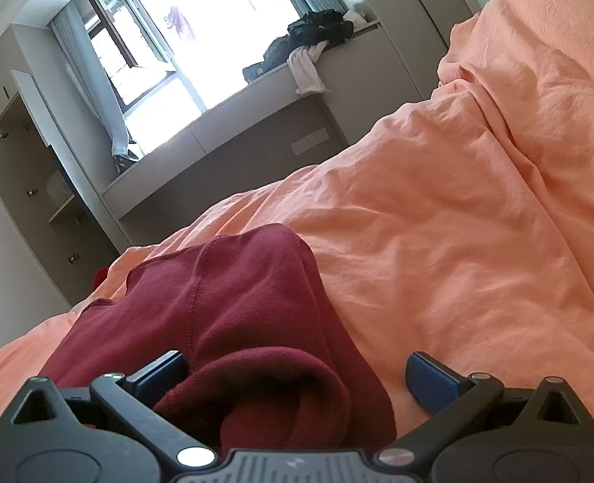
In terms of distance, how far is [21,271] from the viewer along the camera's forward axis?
156.6 cm

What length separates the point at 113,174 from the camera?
2004 millimetres

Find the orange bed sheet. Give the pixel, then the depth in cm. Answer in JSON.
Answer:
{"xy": [477, 231], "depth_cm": 20.8}

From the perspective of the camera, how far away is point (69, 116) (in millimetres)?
1792

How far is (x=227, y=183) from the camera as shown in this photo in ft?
7.73

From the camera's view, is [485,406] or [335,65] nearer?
[485,406]

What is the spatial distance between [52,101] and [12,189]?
0.64m

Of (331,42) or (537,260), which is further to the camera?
(331,42)

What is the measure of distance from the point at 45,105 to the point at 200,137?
1.11 meters

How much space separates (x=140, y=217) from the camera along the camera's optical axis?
2.11 metres

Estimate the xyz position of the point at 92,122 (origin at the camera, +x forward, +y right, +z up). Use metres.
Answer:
(2.010, -1.437, 0.881)

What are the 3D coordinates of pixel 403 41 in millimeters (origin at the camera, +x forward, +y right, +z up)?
(1520, 557, 1074)

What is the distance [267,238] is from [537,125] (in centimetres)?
25.1

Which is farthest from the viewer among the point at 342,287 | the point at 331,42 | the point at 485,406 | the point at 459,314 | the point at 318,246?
the point at 331,42

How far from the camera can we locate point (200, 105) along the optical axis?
2297 mm

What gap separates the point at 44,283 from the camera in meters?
1.70

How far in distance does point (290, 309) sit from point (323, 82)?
5.598 feet

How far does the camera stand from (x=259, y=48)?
2259mm
